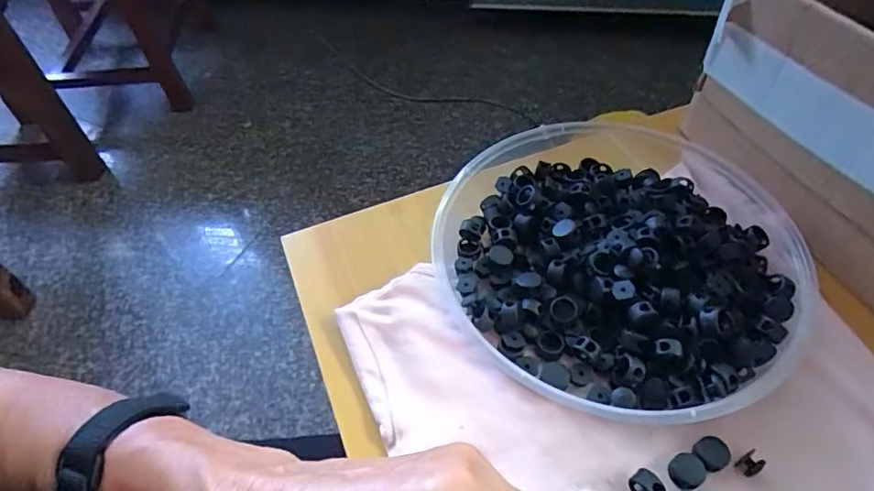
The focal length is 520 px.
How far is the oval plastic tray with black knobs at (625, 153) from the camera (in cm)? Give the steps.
Opposite edges: (436, 271), (816, 271)
Actual size ≈ 25.7 cm
Apparent size = 816 − 436 = 380 px
Distance = focal length × actual size ÷ apparent size = 520 × 25.7 ÷ 380 = 35.2 cm
